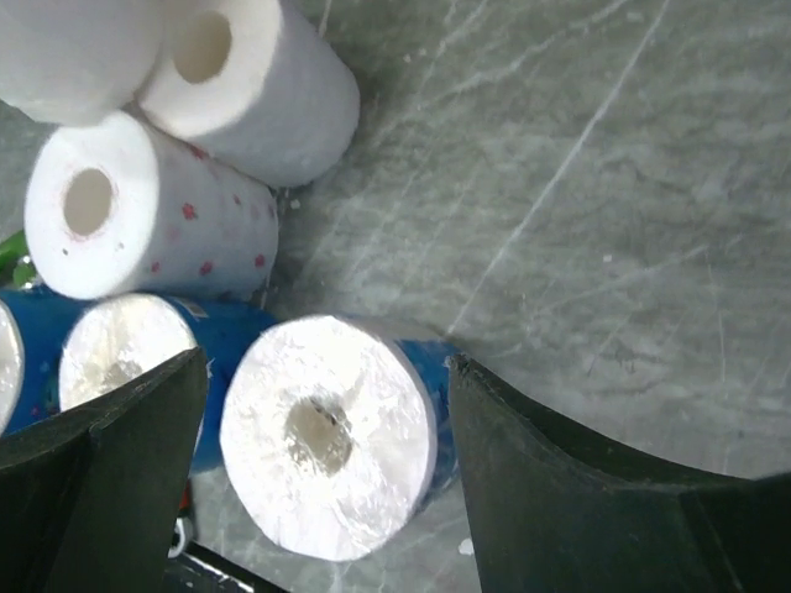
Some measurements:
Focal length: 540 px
To push the plastic-wrapped roll at pixel 336,425 toward the pink-dotted roll at pixel 147,219, which side of the plastic-wrapped roll at pixel 336,425 does my hand go on, right or left, from the camera's view?
Answer: right
Pulling a string tight with the plastic-wrapped roll at pixel 336,425 as the anchor and the pink-dotted roll at pixel 147,219 as the far end, which way does it stretch in the image, left or right?
Answer: left
